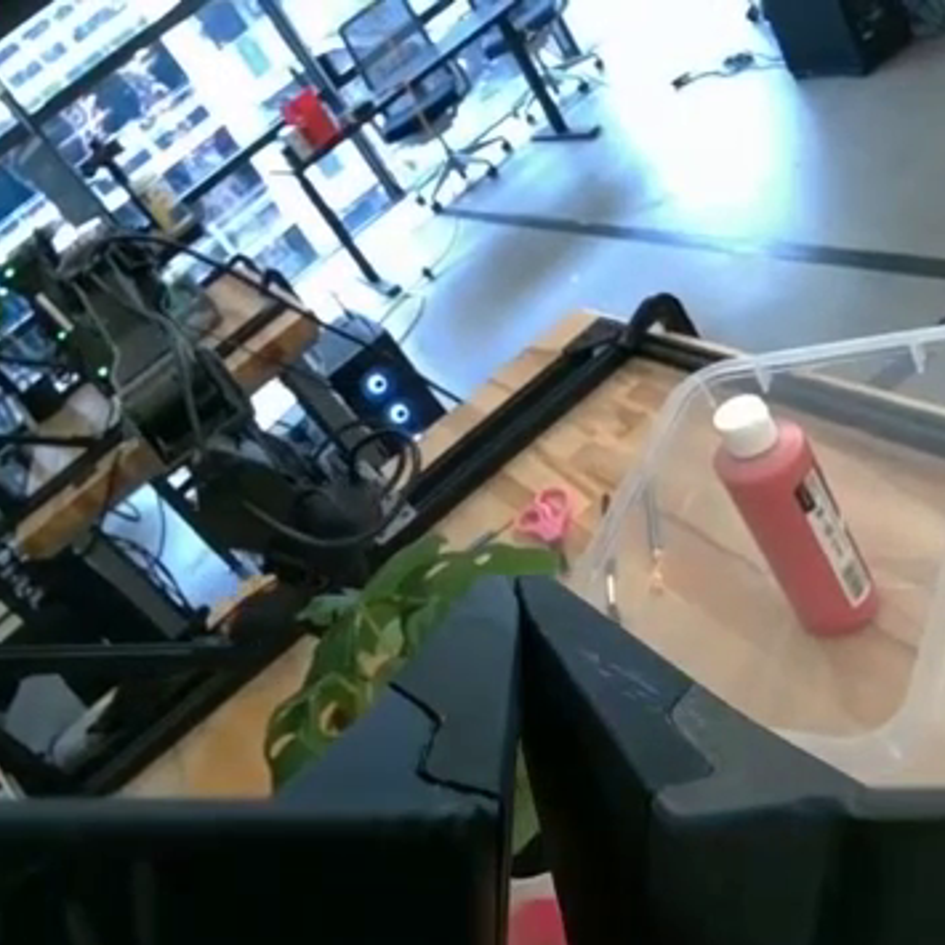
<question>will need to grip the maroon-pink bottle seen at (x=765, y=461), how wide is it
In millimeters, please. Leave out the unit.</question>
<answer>47</answer>
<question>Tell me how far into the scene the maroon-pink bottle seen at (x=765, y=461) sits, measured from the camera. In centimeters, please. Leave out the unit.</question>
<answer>45.5</answer>
